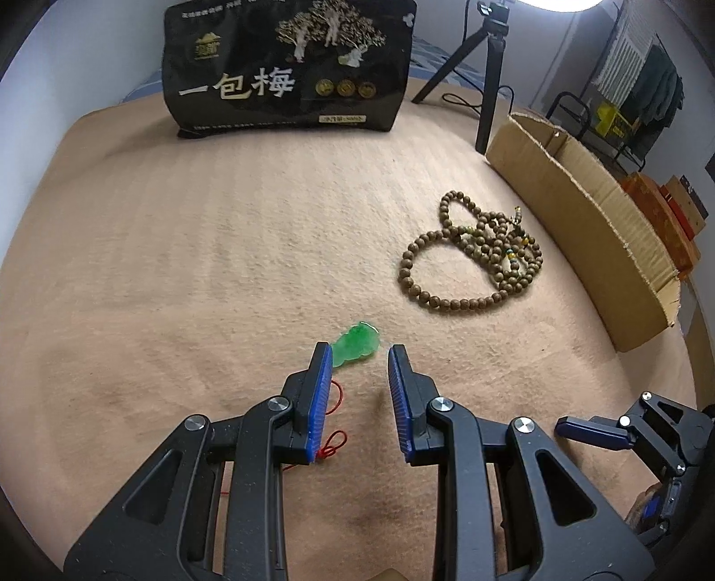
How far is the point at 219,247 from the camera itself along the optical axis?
0.155 meters

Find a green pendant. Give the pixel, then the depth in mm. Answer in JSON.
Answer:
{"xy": [357, 342], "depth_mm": 139}

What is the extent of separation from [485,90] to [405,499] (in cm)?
38.4

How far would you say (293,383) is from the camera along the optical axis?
0.091 meters

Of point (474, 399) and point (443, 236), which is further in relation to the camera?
point (443, 236)

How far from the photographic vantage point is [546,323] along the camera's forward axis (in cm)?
16.5

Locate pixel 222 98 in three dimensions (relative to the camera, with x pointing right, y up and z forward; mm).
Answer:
(-126, 171, 191)

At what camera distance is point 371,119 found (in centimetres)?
24.2

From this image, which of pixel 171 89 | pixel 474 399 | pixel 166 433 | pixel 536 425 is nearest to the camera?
pixel 536 425

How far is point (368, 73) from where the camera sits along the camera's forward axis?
20.2cm

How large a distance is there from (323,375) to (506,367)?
0.372ft

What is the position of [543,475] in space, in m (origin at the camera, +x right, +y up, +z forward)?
(0.052, -0.054, 0.049)

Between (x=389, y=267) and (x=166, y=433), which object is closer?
(x=166, y=433)

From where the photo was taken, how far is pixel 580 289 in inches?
7.45

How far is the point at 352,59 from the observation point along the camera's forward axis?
0.191m

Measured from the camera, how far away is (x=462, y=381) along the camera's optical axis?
0.136 meters

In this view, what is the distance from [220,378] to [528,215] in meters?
0.282

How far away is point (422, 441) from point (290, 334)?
88 millimetres
